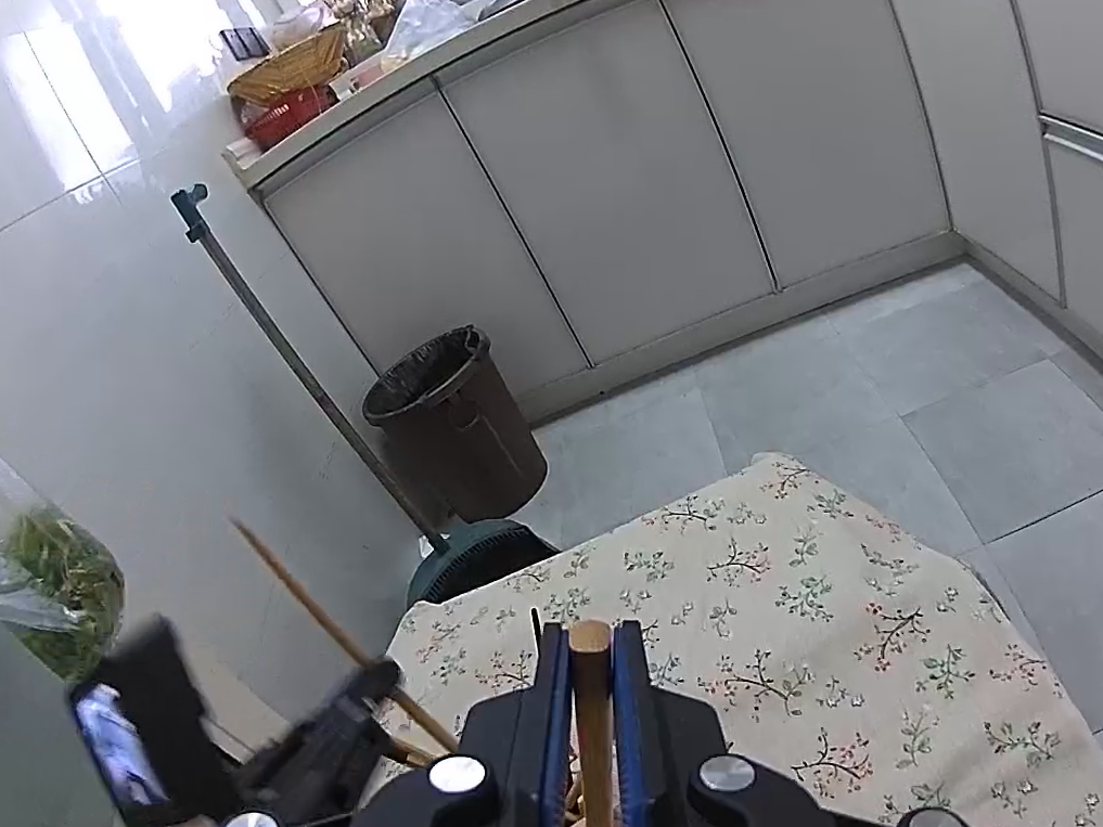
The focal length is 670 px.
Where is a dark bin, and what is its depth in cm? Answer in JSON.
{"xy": [444, 408], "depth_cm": 107.6}
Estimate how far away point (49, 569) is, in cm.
31.1
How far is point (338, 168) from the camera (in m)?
1.050
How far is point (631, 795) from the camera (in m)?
0.079
